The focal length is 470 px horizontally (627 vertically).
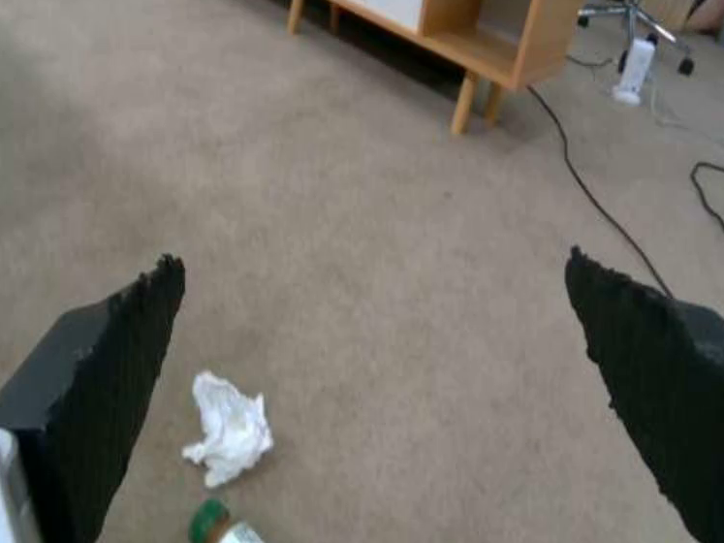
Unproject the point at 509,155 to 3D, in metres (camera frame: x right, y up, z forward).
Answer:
(0.386, 0.229, 1.261)

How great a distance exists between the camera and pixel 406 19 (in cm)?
127.8

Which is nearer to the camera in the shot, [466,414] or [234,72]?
[466,414]

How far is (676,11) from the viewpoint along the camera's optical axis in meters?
2.809

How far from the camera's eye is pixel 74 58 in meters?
1.196

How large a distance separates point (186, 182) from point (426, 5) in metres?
0.726

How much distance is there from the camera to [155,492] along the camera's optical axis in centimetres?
50.3

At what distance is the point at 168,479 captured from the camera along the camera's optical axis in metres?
0.513

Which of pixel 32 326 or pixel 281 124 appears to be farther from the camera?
pixel 281 124

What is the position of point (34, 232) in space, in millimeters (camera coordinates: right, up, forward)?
(-527, 48, 734)

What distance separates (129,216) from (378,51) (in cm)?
107.6

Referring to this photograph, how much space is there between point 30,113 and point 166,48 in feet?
1.503

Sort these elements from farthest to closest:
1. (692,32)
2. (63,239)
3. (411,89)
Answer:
1. (692,32)
2. (411,89)
3. (63,239)

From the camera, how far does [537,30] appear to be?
1092mm

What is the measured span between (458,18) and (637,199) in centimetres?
60.1

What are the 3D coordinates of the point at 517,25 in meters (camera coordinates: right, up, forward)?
(0.445, 0.531, 1.382)

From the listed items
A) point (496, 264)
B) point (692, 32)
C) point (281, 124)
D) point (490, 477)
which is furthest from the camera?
point (692, 32)

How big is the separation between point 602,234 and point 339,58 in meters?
0.887

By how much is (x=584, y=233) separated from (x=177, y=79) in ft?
3.381

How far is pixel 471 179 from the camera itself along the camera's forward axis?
1127 millimetres

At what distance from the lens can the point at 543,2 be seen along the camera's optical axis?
106.6 cm

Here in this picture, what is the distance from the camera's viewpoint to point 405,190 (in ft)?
3.399
